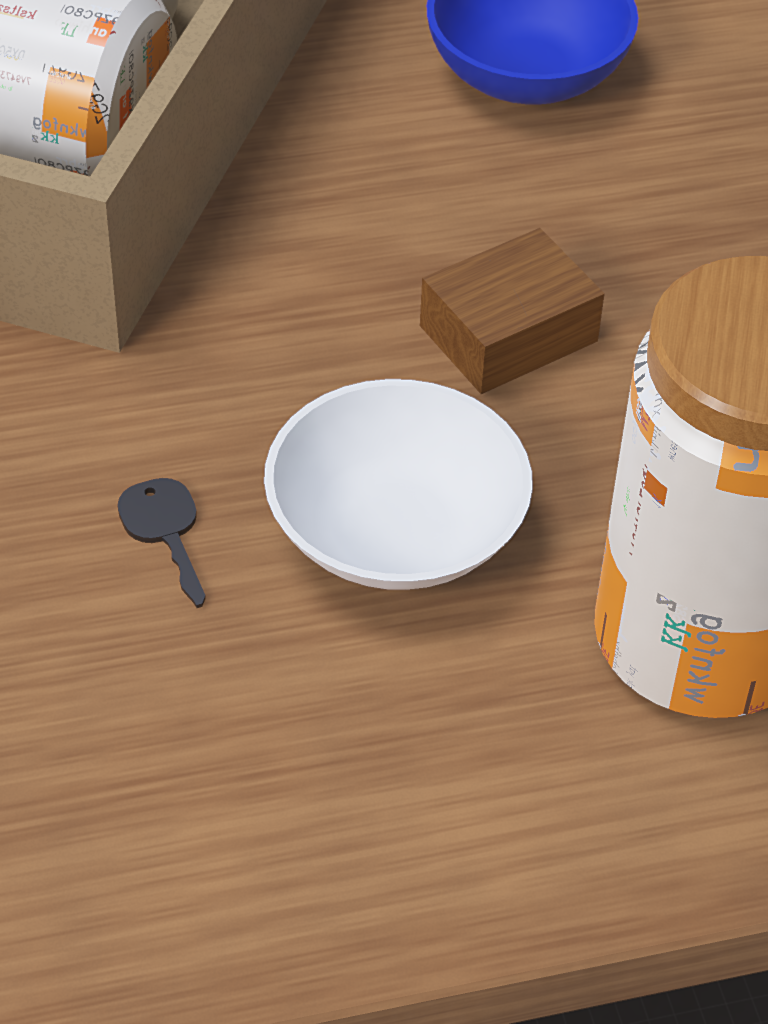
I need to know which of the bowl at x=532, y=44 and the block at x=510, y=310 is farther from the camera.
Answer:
The bowl.
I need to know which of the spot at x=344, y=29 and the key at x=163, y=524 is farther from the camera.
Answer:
The spot at x=344, y=29.
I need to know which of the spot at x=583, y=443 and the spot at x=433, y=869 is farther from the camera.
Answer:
The spot at x=583, y=443.
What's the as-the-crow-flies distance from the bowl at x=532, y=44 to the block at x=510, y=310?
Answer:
About 18.6 centimeters.
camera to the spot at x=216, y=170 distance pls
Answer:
About 89.0 centimeters.
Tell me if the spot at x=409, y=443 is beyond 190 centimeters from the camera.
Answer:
No.
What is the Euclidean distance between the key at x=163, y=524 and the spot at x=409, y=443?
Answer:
About 9.2 centimeters.
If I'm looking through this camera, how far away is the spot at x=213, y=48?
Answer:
About 84.6 centimeters.
